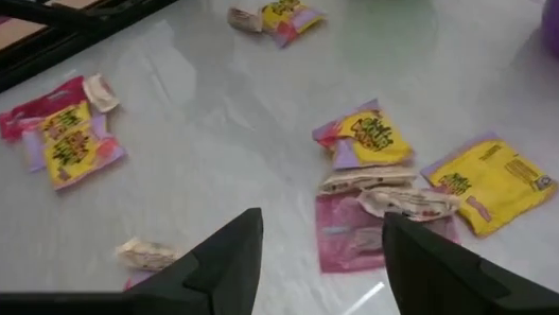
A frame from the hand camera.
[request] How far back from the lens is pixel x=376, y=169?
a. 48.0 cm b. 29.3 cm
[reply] b. 29.3 cm
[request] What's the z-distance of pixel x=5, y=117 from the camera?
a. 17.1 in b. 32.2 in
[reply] a. 17.1 in
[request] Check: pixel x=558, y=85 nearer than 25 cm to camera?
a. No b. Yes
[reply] a. No
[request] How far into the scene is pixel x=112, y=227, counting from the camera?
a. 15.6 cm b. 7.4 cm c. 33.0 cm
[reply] c. 33.0 cm
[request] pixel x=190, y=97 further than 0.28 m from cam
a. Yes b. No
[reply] a. Yes
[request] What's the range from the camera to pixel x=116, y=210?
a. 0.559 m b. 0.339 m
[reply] b. 0.339 m
